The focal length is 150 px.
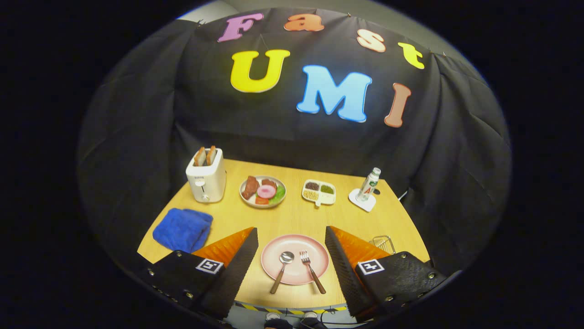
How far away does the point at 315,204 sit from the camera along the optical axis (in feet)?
1.990

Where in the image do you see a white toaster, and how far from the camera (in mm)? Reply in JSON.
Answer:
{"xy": [206, 179], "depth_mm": 429}

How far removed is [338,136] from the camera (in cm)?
74.6

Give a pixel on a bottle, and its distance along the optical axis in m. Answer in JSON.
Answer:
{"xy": [368, 184], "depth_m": 0.625}

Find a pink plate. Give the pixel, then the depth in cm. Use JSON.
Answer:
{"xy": [295, 244], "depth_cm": 41.6}

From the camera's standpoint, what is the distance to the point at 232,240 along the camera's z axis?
0.343 ft

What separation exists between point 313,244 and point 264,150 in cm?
58.7

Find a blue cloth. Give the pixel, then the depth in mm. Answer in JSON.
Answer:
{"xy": [183, 229], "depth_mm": 297}

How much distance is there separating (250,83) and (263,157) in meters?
0.460

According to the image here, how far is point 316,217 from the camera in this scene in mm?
555

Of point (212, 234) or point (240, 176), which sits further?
point (240, 176)

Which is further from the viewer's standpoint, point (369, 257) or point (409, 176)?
point (409, 176)

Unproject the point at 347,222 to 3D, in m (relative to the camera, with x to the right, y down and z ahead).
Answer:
(0.213, 0.240, 0.548)

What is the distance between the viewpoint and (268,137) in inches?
29.45

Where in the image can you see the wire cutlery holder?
[382, 243]

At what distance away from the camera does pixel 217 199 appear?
51.4 cm

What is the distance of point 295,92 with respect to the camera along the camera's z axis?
61.2 centimetres

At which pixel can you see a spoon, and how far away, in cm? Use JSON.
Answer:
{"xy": [282, 267], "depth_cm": 33.6}

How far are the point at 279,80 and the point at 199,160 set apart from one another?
52.5 cm

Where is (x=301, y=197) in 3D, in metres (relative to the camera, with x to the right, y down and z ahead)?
(0.029, 0.138, 0.665)

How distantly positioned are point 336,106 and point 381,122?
0.286 metres

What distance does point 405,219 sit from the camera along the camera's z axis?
579 mm

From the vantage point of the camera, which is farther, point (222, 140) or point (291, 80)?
point (222, 140)
